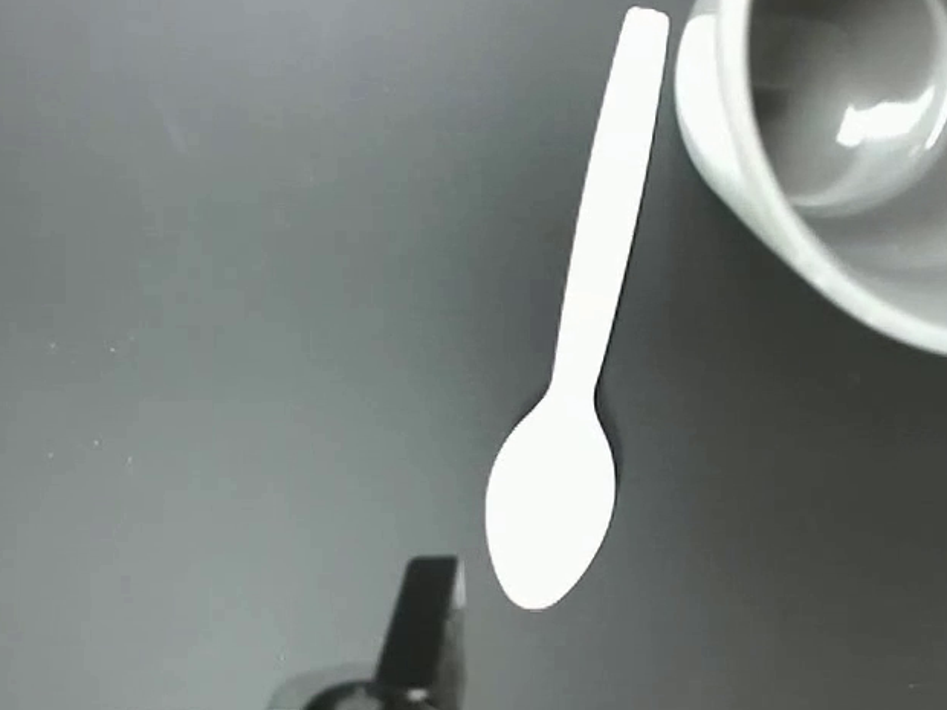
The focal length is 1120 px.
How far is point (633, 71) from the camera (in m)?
0.26
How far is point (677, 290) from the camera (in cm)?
27.8
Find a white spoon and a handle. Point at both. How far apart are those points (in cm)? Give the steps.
White spoon: pixel (550, 483), depth: about 28.9 cm
Handle: pixel (625, 129), depth: about 26.5 cm
Difference in the image plane: about 8.6 cm
Depth difference = 28.9 - 26.5 = 2.4 cm
Distance = sqrt(difference in the image plane^2 + depth difference^2) = sqrt(8.6^2 + 2.4^2) = 8.9 cm
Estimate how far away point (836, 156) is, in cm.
26.7
